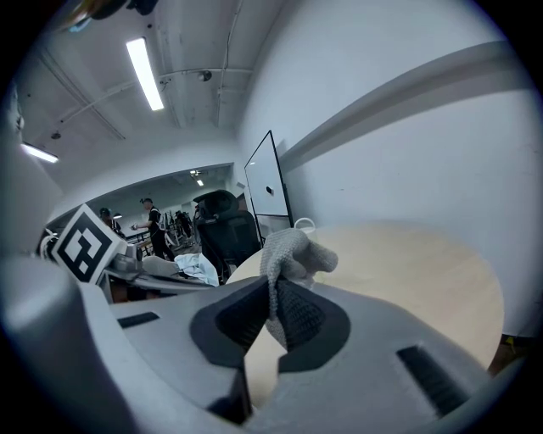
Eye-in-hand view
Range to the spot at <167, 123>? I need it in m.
2.204 meters
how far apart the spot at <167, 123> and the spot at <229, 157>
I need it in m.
1.865 meters
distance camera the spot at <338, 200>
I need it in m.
0.993 meters
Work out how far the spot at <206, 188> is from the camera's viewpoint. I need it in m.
4.216 meters
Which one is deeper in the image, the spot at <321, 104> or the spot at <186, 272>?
The spot at <186, 272>
